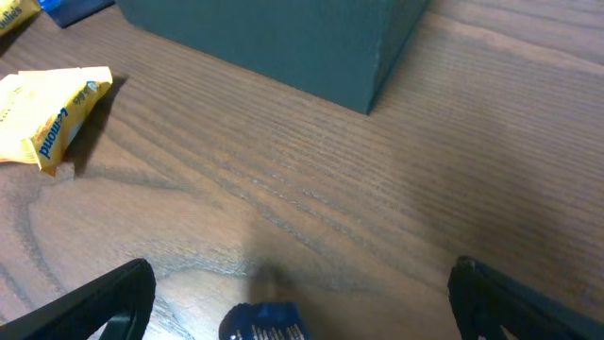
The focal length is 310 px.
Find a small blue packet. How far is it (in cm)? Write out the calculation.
Location: (267, 320)
Opposite edges: (223, 321), (301, 321)
Size in pixels = 301 − 223 = 78 px
Actual size ≈ 3.1 cm
Distance = focal length × actual size ÷ size in pixels = 310 × 3.1 ÷ 78 = 12.3 cm
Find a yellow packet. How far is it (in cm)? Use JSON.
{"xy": [49, 98], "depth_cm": 17.5}
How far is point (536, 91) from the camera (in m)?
0.187
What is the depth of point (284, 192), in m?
0.166
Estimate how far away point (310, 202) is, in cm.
16.2
